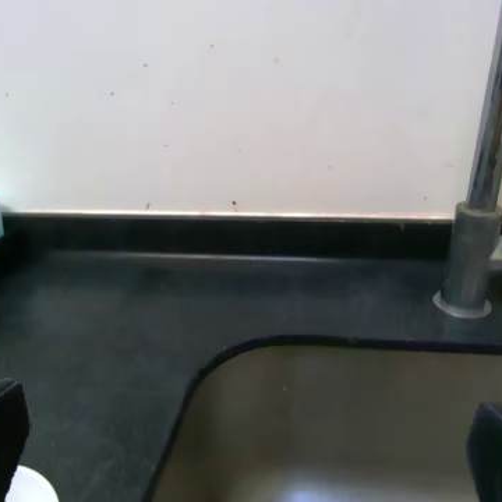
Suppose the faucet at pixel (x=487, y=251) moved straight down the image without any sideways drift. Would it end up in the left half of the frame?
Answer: no
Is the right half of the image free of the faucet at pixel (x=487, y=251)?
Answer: no
